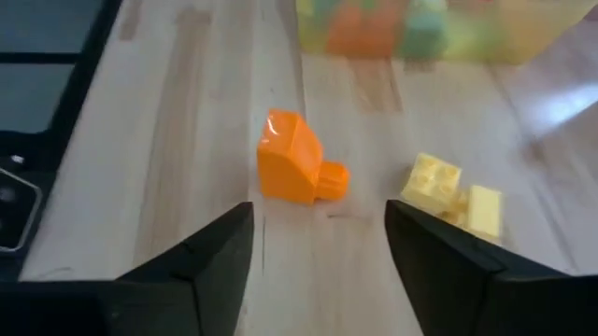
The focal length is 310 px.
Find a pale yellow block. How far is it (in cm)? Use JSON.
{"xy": [431, 188], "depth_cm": 20.9}
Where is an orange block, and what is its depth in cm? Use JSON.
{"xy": [302, 178], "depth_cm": 18.7}
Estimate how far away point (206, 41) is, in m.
0.296
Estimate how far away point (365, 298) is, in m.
0.192
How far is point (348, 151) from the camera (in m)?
0.243
